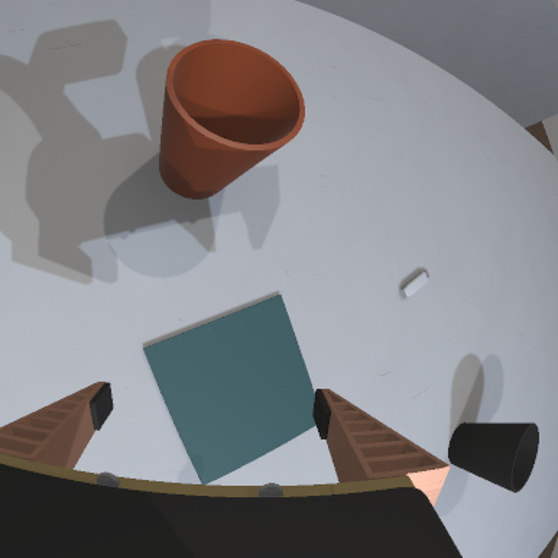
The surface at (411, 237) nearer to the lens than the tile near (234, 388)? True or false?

False.

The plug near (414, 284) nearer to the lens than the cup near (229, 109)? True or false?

False.

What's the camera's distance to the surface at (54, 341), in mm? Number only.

166

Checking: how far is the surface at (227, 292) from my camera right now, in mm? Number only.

220

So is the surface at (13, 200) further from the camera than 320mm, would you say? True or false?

False.

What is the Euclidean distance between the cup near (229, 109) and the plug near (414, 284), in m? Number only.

0.207

